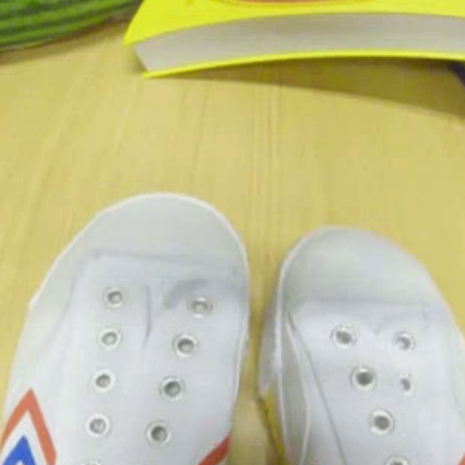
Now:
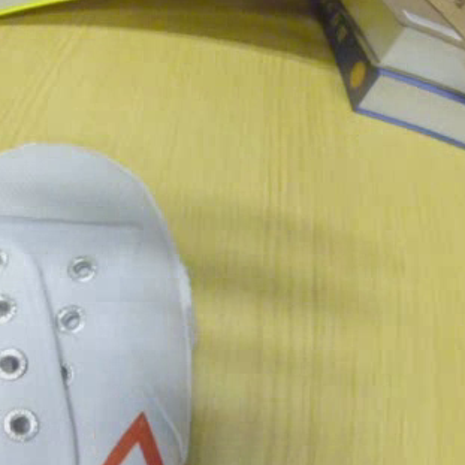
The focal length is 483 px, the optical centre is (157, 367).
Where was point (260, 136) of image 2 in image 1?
out of view
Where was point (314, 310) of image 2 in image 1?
out of view
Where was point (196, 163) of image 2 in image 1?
[434, 233]
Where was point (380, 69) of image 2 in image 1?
out of view
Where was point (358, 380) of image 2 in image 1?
out of view
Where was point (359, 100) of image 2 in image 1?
out of view
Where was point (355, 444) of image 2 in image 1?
out of view
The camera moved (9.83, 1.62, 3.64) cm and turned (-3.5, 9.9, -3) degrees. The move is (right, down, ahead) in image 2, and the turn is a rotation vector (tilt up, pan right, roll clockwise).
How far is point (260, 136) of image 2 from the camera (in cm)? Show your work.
In image 1: out of view, so can't triangulate
Estimated depth ≈ 21.4 cm
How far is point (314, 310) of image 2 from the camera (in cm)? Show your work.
In image 1: out of view, so can't triangulate
Estimated depth ≈ 18.7 cm
